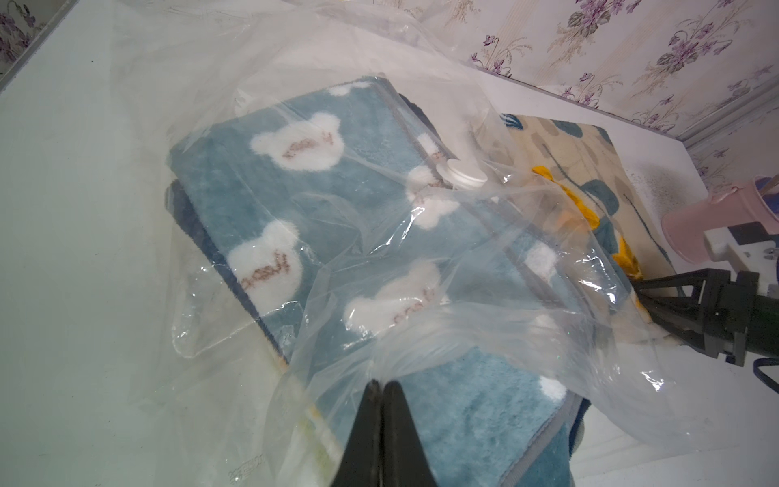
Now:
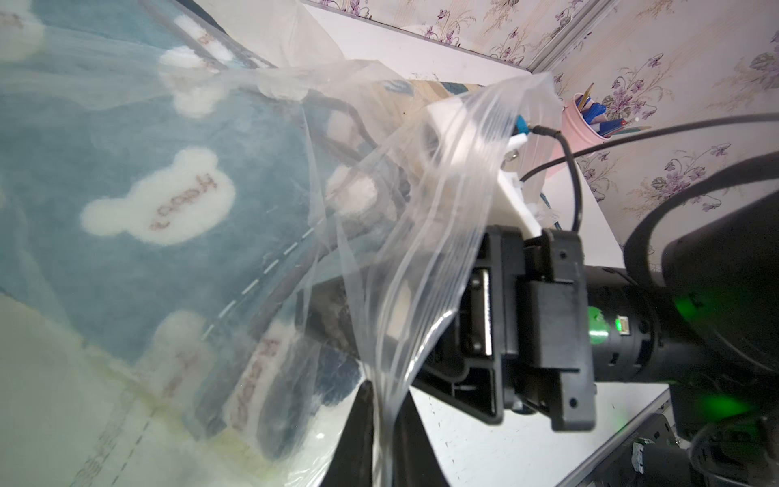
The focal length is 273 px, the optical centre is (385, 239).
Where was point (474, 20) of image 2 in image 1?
[621, 85]
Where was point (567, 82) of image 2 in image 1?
[734, 159]
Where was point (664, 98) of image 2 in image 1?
out of view
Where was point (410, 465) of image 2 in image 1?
on the gripper
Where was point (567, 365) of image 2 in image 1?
moved
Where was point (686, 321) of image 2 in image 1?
moved
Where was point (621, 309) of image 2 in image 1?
moved
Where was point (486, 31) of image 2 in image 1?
[632, 96]
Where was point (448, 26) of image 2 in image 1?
[589, 88]
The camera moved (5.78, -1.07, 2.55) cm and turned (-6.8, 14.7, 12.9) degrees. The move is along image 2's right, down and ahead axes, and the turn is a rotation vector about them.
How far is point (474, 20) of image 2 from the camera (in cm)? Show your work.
In image 1: (621, 85)
Lens distortion: small, but non-square pixels can throw off triangulation
Estimated depth ~ 59.8 cm
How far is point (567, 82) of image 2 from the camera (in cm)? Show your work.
In image 1: (734, 159)
Lens distortion: small, but non-square pixels can throw off triangulation
Estimated depth ~ 70.8 cm
